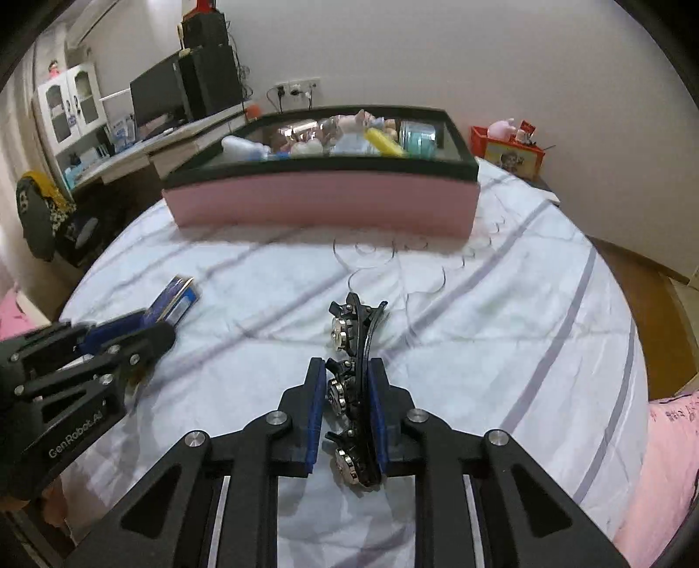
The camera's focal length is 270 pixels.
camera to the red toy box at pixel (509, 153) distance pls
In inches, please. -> It's 33.8 inches away.
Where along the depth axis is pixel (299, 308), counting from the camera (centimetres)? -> The camera is 15.1 centimetres from pixel (299, 308).
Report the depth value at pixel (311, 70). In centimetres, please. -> Its depth is about 93.2 centimetres.
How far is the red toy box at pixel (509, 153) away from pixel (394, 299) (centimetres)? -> ~115.7 centimetres
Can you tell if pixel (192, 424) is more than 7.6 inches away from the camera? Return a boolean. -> False
